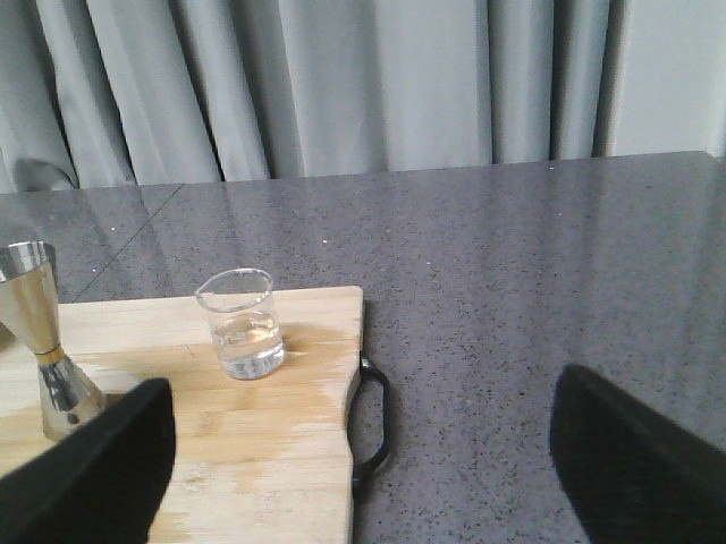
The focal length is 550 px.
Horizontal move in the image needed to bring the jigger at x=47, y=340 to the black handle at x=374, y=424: right.
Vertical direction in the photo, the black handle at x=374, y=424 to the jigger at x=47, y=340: up.
